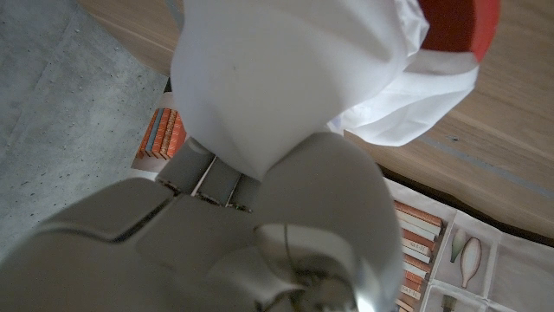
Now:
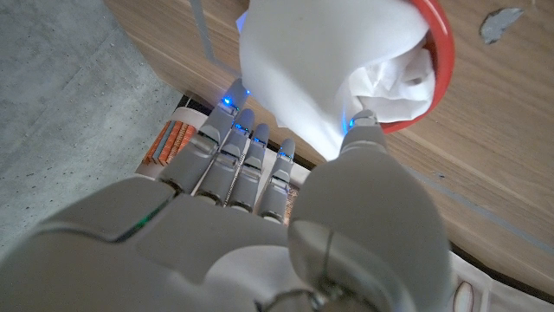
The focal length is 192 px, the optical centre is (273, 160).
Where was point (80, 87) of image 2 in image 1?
[53, 85]
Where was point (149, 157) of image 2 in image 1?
[142, 150]
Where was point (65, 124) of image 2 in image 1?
[47, 127]
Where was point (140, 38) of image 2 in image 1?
[106, 18]
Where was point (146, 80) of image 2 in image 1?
[126, 66]
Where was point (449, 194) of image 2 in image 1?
[462, 157]
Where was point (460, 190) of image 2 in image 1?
[475, 152]
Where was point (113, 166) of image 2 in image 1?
[111, 162]
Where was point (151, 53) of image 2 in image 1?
[122, 35]
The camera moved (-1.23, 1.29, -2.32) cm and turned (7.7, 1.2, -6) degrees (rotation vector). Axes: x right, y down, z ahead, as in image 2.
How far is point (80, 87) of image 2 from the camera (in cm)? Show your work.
Match in image 1: (53, 85)
Lens distortion: small, but non-square pixels can throw off triangulation
Depth ≈ 38.5 cm
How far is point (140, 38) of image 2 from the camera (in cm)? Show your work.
Match in image 1: (106, 18)
Lens distortion: small, but non-square pixels can throw off triangulation
Depth ≈ 39.6 cm
